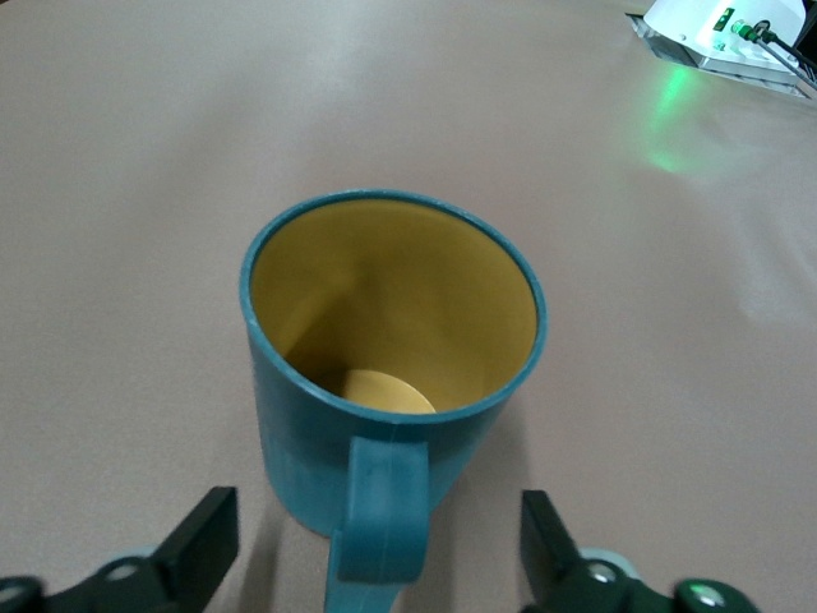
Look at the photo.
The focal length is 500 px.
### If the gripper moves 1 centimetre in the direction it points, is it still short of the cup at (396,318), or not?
Yep.

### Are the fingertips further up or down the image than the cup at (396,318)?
Down.

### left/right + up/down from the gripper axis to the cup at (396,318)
Right: 0.2 inches / up: 2.3 inches.

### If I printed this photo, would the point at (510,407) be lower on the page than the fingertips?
Nope.

